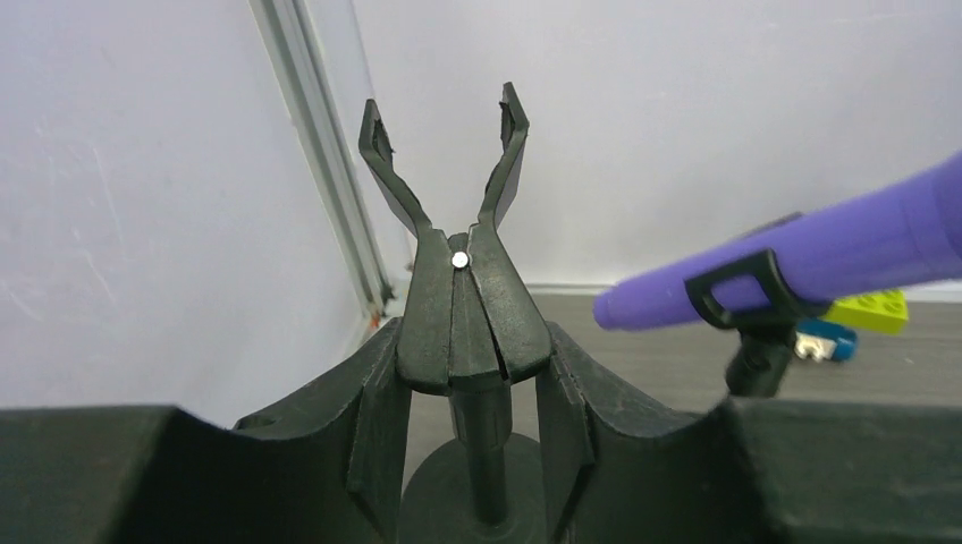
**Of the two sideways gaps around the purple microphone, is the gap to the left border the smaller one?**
No.

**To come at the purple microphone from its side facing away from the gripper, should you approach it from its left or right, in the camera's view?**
Right.

